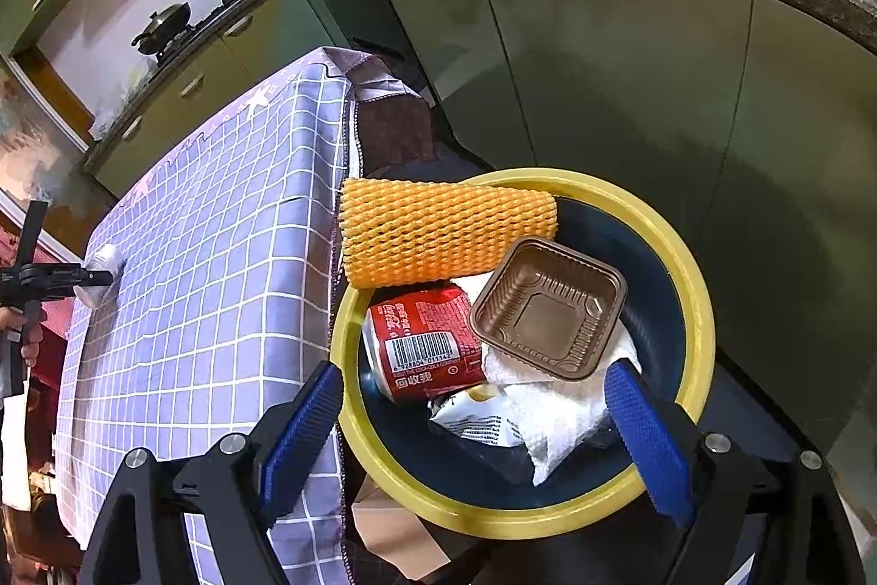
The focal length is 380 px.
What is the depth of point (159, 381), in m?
0.215
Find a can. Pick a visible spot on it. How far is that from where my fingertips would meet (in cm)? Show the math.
Where the fingertips would meet: at (472, 373), depth ≈ 12.9 cm
Can: at (423, 350), depth ≈ 20.5 cm
Ahead = object depth - fingertip depth = 20.5 - 12.9 = 7.6 cm
Right of the fingertips ≈ -2.7 cm
Down from the fingertips ≈ 0.8 cm
Straight-line distance = √(ahead² + right² + down²) = √(7.6² + (-2.7)² + 0.8²) = 8.1 cm
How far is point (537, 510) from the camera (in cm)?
15.9
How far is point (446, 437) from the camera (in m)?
0.223
